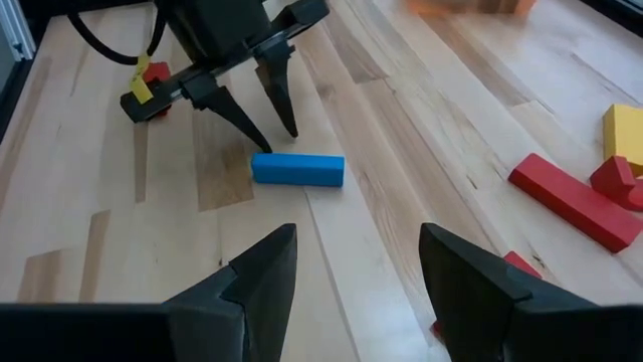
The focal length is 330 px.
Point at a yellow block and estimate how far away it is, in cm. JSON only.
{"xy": [624, 116], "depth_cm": 29.8}
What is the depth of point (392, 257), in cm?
24.0
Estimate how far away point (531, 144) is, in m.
0.301
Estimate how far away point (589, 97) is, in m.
0.338
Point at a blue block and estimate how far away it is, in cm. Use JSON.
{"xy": [286, 169], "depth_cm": 26.9}
